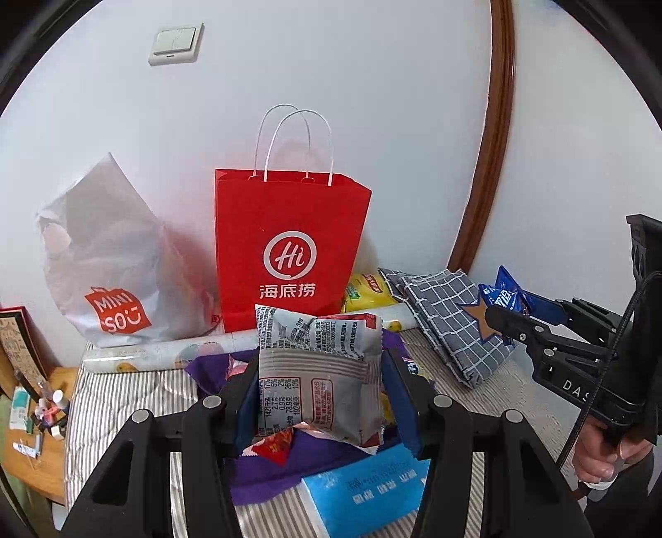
3D distance between the point at (208, 227) and the point at (358, 166): 12.7 in.
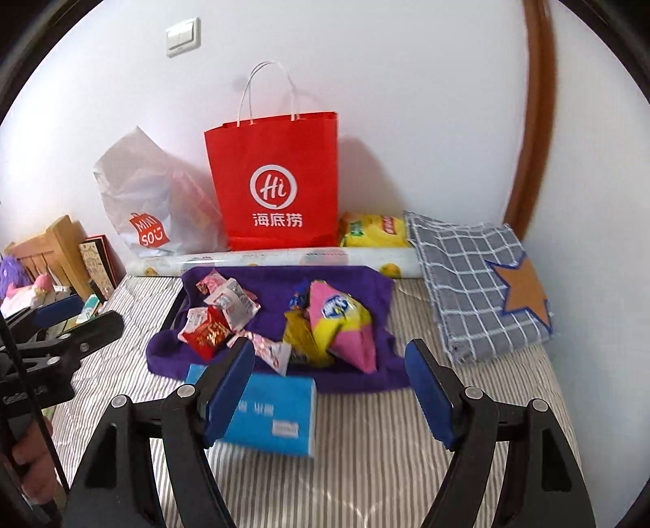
3D distance between the point at (270, 367) and the point at (173, 379): 6.2 in.
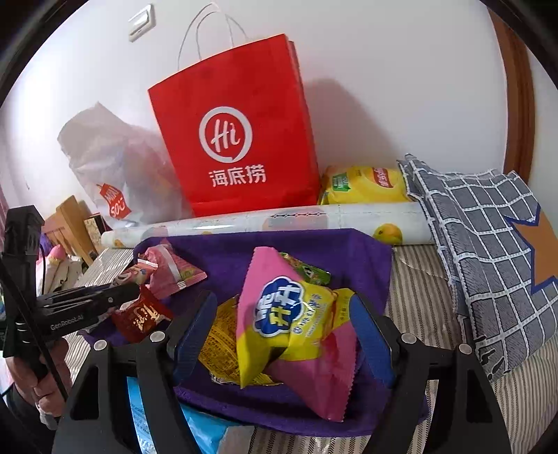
3D distance between the point at (215, 235) and the point at (194, 409): 8.7 in.
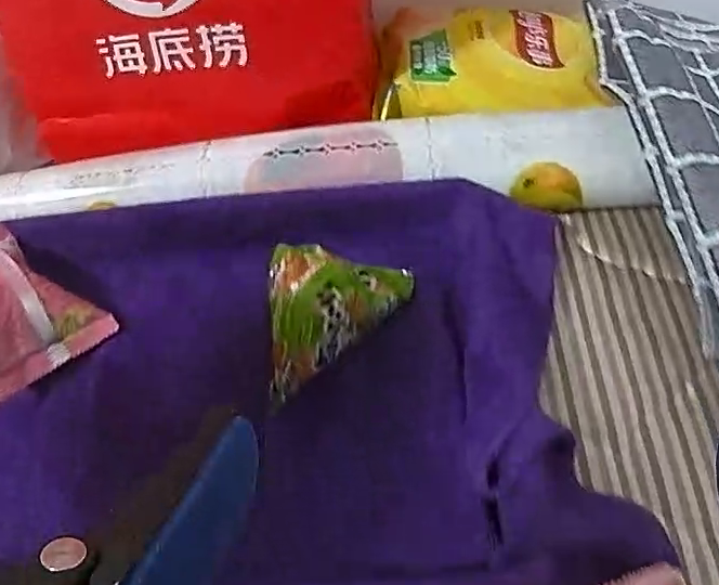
3D distance between the point at (551, 311) and the point at (223, 423): 9.3 in.
